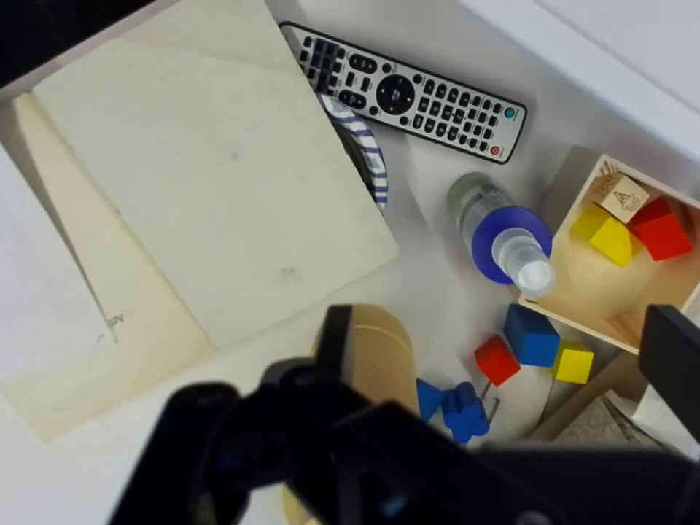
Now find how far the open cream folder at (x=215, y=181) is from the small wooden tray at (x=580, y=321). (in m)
0.309 m.
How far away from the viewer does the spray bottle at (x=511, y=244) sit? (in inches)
12.2 in.
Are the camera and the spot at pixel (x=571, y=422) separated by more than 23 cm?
Yes.
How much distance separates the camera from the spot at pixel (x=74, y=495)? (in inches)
21.1 in.
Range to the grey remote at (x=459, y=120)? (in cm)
41.7 cm.
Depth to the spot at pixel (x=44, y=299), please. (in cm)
44.8 cm.
